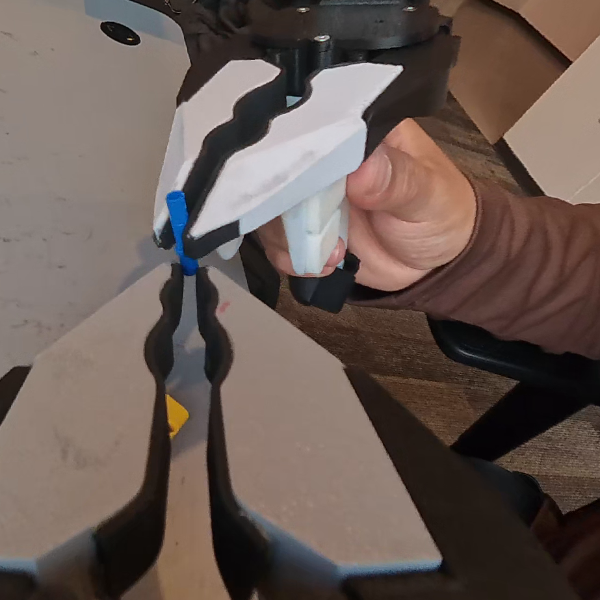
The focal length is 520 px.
More than 110 mm between the camera and the point at (400, 536)?
No
Would you say the point at (117, 405) lies more than 46 mm from where the camera is?
Yes
Identify whichever of the point at (58, 227) and the point at (210, 448) lies farther from the camera.
The point at (58, 227) is the farther one.
Using depth, how far is the point at (58, 227) from the point at (117, 405)?
roughly 206 mm
